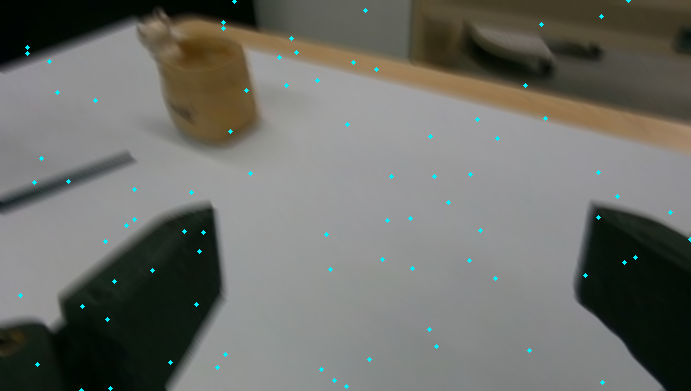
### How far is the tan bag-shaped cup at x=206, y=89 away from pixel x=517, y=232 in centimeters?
26.8 cm

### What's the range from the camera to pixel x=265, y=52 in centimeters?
52.8 cm

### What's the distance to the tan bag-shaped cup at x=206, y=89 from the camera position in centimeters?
33.7 cm

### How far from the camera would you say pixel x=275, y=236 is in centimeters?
28.7 cm

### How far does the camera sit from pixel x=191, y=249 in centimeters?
7.9 cm

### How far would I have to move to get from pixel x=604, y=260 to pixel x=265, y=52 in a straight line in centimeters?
51.0 cm

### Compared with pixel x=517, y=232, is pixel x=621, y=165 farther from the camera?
yep

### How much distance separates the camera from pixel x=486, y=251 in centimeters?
26.7 cm

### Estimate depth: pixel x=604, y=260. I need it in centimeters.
8.7 cm

